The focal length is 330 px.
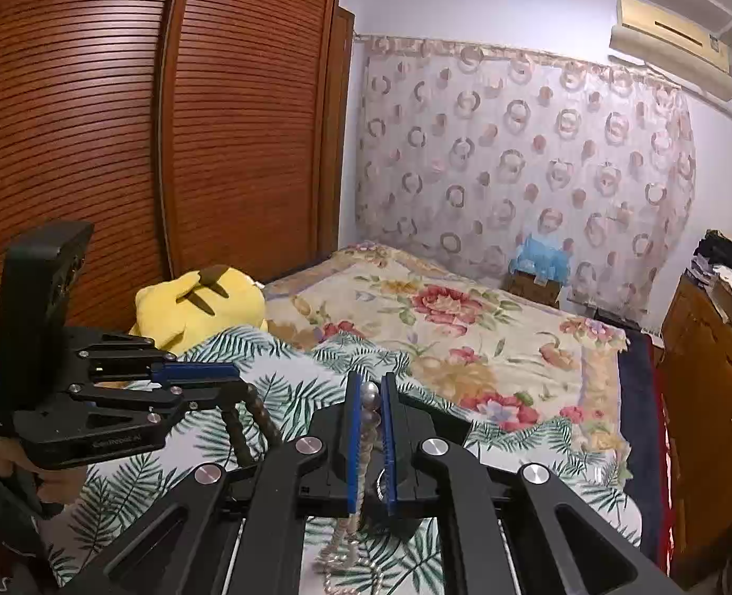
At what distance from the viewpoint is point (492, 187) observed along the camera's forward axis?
1.835m

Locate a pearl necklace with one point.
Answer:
(367, 421)

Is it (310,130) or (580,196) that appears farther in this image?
(580,196)

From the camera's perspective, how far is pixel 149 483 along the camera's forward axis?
254 millimetres

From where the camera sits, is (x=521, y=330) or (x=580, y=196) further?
(x=580, y=196)

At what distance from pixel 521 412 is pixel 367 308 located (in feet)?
2.065

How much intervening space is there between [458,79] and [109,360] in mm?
2189

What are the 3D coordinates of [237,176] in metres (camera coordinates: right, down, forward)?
(-0.436, -0.409, 0.984)

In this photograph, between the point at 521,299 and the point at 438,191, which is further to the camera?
the point at 438,191

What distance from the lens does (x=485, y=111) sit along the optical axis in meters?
1.662

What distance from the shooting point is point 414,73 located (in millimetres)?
1764

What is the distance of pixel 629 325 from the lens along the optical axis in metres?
1.518

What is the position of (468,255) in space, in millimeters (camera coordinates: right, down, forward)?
(682, -281, 2082)

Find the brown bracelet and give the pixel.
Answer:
(257, 415)

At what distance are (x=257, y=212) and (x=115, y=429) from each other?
3.665 feet

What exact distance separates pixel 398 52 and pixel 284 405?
228.1cm

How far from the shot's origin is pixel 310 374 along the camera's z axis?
43.8cm

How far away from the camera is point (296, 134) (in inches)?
45.27

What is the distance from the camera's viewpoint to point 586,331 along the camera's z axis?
108.2 centimetres
